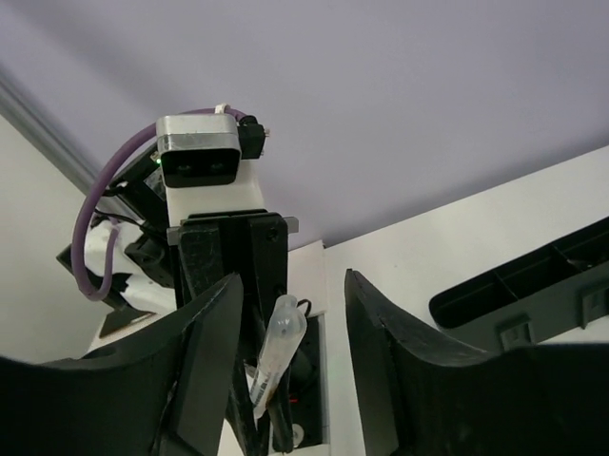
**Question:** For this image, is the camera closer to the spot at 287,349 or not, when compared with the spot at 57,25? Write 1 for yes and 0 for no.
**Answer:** 1

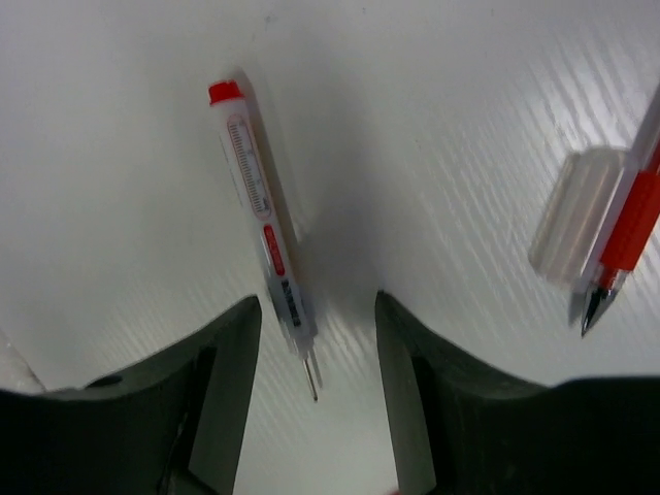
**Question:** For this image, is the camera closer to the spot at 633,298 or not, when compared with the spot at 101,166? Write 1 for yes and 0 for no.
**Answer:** 1

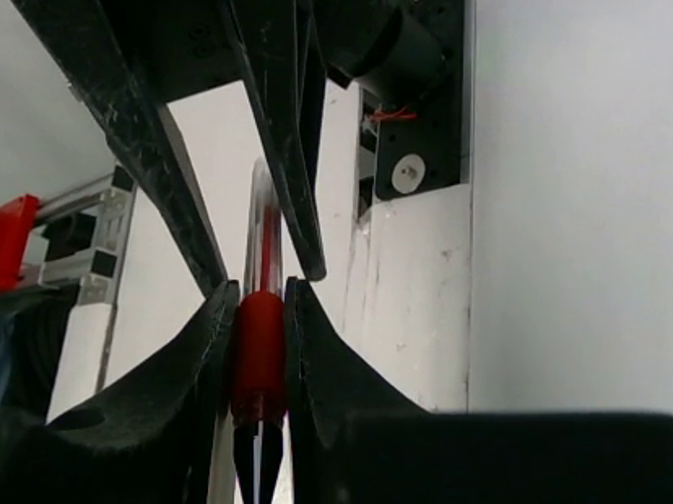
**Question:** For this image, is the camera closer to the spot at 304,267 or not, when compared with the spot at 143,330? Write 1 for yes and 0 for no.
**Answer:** 1

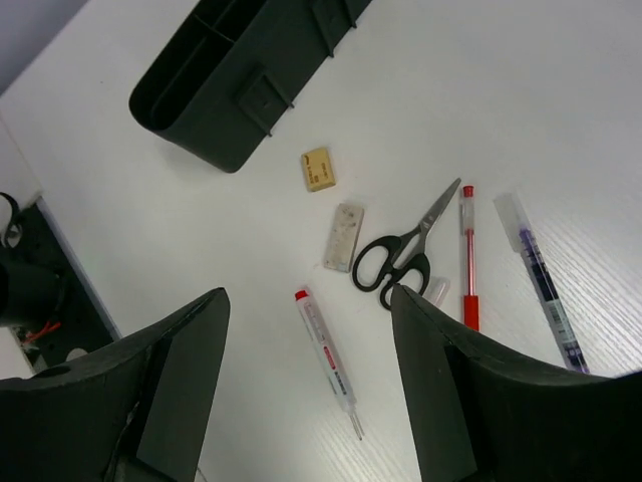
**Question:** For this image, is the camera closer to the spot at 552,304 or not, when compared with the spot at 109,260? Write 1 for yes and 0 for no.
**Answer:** 1

